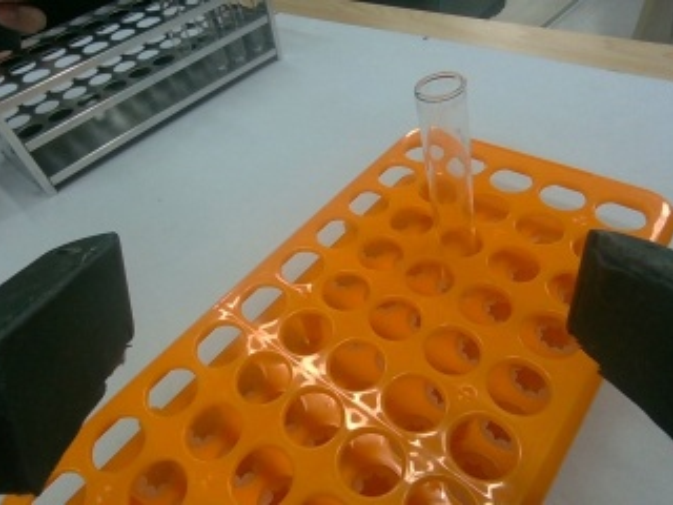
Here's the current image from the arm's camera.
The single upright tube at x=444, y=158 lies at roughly 15cm from the camera.
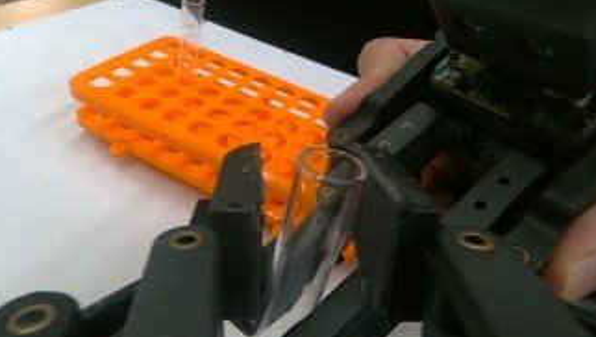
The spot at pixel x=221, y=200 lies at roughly 8cm from the camera.
